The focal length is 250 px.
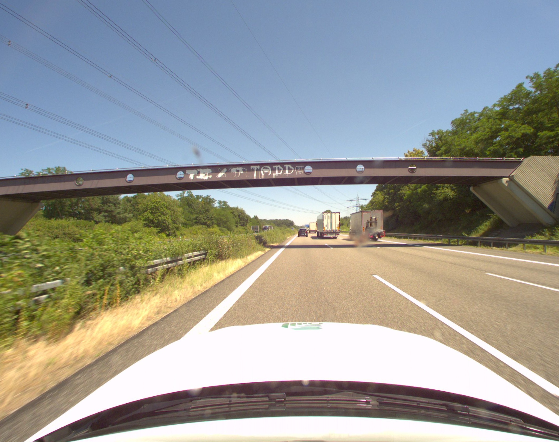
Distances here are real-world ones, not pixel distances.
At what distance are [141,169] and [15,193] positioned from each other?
33.5 feet

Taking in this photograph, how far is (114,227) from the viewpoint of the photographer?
20.1 ft

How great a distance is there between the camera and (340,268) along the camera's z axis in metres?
9.60

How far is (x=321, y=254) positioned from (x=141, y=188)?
16347 millimetres

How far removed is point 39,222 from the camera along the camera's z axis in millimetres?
33834

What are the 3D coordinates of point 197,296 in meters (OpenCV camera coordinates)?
(-1.91, 1.77, 6.17)

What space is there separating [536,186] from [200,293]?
948 inches

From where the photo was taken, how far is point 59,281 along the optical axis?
4.28 metres

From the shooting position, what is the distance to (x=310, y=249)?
62.3 ft

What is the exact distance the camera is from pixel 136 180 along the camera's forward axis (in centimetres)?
2075

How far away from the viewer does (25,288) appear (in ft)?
11.0

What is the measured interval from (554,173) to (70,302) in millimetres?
27272

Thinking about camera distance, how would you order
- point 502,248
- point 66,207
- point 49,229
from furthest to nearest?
point 66,207
point 49,229
point 502,248

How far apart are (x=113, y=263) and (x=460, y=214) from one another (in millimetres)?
38855

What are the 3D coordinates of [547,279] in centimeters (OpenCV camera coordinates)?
(770, 164, 663)

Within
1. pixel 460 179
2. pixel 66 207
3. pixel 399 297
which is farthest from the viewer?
pixel 66 207

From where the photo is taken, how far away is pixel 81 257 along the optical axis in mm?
5119

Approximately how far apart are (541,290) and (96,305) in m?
9.43

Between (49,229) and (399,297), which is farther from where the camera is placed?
(49,229)

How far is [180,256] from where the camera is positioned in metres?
8.38

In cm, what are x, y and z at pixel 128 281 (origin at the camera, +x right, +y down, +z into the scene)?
(-332, 133, 588)

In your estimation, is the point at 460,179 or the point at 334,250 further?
the point at 460,179

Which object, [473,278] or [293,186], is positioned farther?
[293,186]
